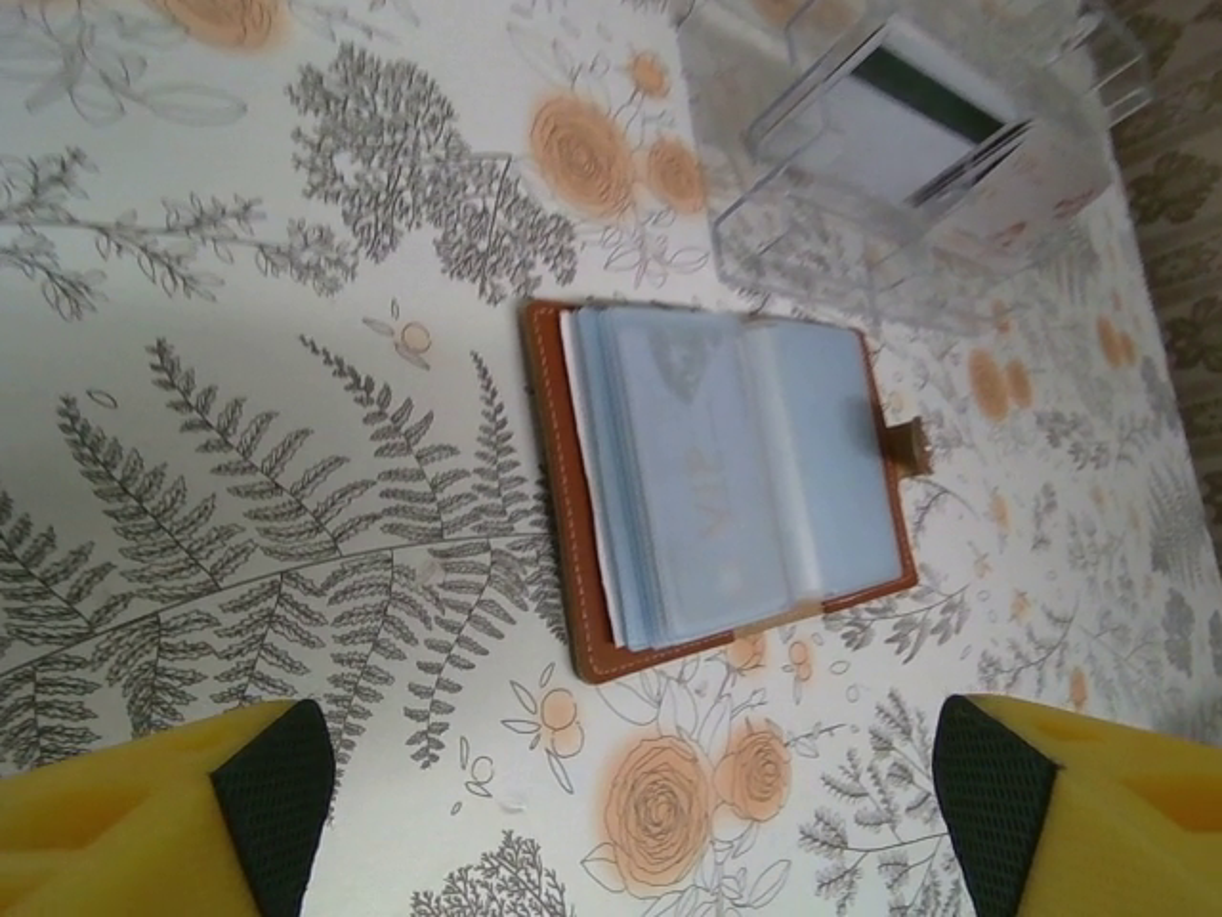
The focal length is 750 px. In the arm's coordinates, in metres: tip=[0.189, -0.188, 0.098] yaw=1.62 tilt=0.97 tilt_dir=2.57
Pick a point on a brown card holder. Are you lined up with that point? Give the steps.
Brown card holder: pixel (600, 660)
Where the gripper would land if lowered vertically: (367, 712)
Error right in the picture ~ 0.059 m
Error up in the picture ~ 0.011 m
Picture right, in the arm's axes = (cos(yaw), sin(yaw)) = (cos(1.62), sin(1.62)) = (-0.049, 0.999)
Picture up, in the arm's axes = (-sin(yaw), cos(yaw)) = (-0.999, -0.049)
Move = error right * picture right + error up * picture up = 0.059 * (-0.049, 0.999) + 0.011 * (-0.999, -0.049) = (-0.014, 0.058) m
Goal = tip + move = (0.189, -0.188) + (-0.014, 0.058) = (0.175, -0.130) m
Length of the move = sqrt((-0.014)**2 + 0.058**2) = 0.060 m
Lined up (within 0.02 m)? 0.060 >= 0.02, so no
